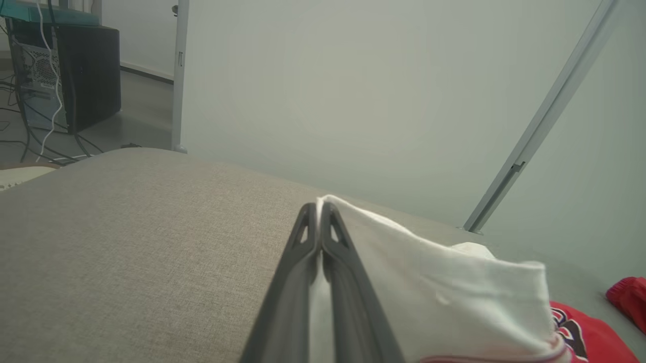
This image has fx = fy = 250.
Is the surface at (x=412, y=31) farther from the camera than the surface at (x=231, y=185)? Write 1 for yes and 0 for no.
1
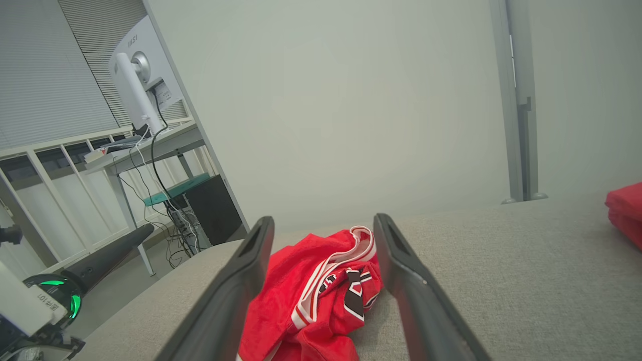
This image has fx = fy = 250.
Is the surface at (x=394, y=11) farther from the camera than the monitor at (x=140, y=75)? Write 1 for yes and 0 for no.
0
